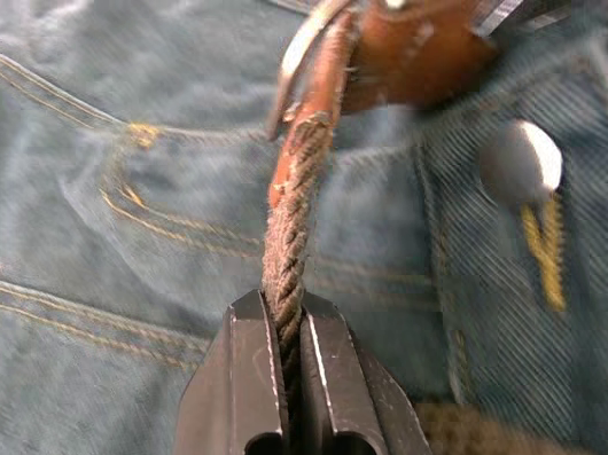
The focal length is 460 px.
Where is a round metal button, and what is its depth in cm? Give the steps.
Location: (520, 161)
Edge pixels: (490, 137), (550, 196)
Span in the image = √((550 - 490)² + (196 - 137)²) = 84 px
Actual span ≈ 1.9 cm
Depth = focal length · actual span / span in the image = 460 · 1.9 / 84 = 10.4 cm
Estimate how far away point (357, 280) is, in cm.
11.6
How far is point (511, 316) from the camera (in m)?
0.10
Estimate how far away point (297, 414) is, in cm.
7.2
